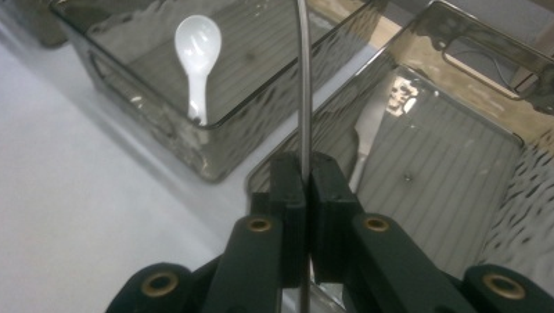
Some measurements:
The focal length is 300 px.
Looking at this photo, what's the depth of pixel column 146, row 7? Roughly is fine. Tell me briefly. About 0.26 m.
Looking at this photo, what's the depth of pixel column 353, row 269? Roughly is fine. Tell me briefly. About 0.07 m.
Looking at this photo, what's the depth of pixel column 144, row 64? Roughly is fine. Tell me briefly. About 0.28 m.
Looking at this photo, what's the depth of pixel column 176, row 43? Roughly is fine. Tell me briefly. About 0.28 m.
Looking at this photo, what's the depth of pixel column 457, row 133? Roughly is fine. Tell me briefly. About 0.29 m.
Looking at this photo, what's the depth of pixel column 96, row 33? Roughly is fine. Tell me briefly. About 0.24 m.
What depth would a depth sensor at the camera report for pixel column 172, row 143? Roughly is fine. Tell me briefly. About 0.22 m from the camera.
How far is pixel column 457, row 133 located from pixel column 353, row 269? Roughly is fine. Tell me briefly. Roughly 0.28 m.
